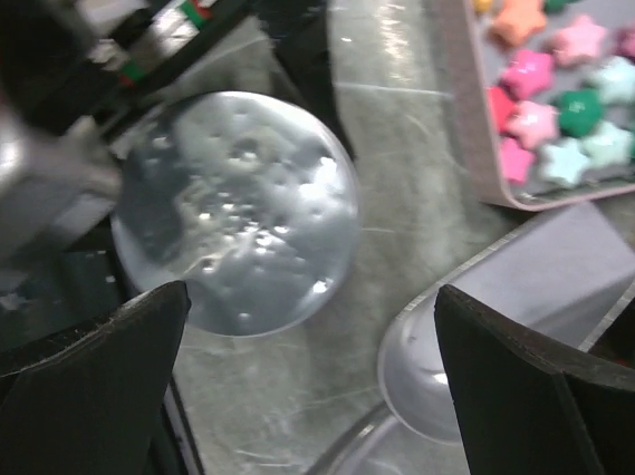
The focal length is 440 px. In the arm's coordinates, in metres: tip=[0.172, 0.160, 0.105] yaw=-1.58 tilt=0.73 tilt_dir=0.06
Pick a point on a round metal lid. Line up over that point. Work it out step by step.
Round metal lid: at (238, 206)
Spot straight below the gripper: (306, 295)
Gap right in the image ≈ -0.021 m
Gap up in the image ≈ 0.031 m
Image right, in the arm's axes = (cos(yaw), sin(yaw)) = (cos(-1.58), sin(-1.58)) = (-0.009, -1.000)
Image up, in the arm's axes = (-sin(yaw), cos(yaw)) = (1.000, -0.009)
Move = gap right · image right + gap up · image up = -0.021 · (-0.009, -1.000) + 0.031 · (1.000, -0.009) = (0.031, 0.021) m
Goal = tip + move = (0.172, 0.160) + (0.031, 0.021) = (0.203, 0.181) m
Length of the move = √(0.031² + 0.021²) = 0.037 m
Lined up before the move (within 0.02 m)? 0.037 ≥ 0.02, so no
